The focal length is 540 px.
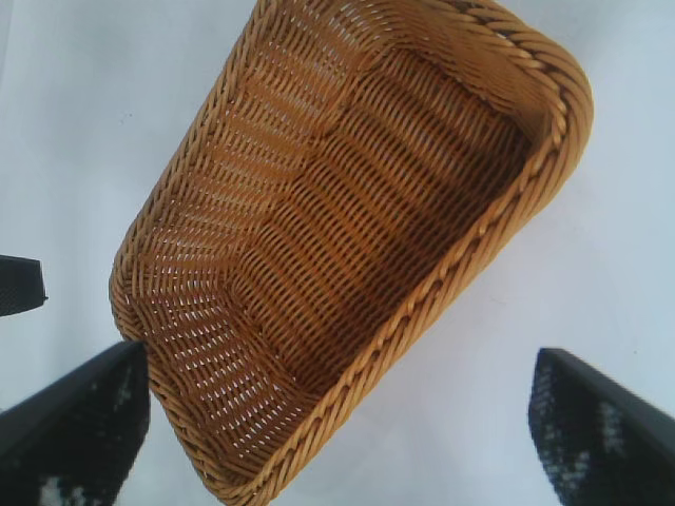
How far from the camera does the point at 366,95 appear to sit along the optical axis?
0.347 metres

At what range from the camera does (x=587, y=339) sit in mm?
280

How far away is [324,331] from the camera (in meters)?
0.359

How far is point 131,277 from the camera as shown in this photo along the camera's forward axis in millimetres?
349

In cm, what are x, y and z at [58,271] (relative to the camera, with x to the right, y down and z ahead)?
(-26.6, 2.9, 50.8)

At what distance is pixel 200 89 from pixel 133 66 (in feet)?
0.274

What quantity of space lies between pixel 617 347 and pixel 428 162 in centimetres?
14.1

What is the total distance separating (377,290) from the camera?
1.113ft

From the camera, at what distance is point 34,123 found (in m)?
0.536

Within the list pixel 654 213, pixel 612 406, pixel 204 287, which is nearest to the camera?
pixel 612 406

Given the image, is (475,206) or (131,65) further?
(131,65)

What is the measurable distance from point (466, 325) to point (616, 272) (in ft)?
0.273

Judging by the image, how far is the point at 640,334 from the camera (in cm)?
26.8

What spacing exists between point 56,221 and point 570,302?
0.453 meters

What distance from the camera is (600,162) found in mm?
281

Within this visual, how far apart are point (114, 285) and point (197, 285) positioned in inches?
2.16

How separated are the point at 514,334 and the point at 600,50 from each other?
0.156 meters

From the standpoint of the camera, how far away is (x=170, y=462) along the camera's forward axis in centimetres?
43.4

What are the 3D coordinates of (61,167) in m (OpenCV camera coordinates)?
(-0.264, -0.069, 0.509)

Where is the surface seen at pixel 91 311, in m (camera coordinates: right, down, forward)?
(-0.224, 0.063, 0.483)

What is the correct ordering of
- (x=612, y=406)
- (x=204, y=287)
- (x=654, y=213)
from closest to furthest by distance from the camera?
(x=612, y=406) → (x=654, y=213) → (x=204, y=287)
